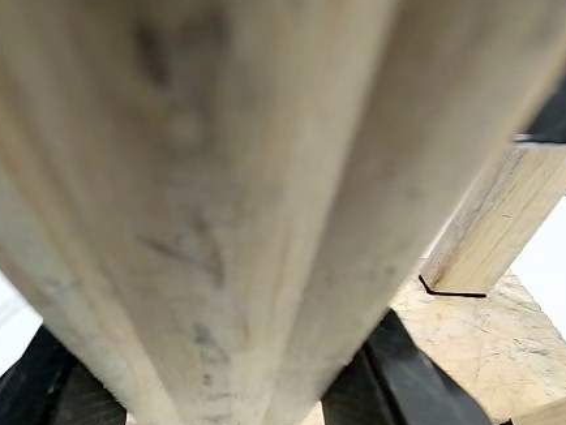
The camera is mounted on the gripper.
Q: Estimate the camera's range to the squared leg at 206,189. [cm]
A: About 4 cm.
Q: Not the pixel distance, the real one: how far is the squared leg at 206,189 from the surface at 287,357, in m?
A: About 0.03 m.
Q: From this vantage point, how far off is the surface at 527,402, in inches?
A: About 7 in.
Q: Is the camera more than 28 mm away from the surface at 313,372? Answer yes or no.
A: Yes.
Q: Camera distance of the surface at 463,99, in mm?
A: About 40 mm.
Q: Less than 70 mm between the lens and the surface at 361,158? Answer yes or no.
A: Yes.
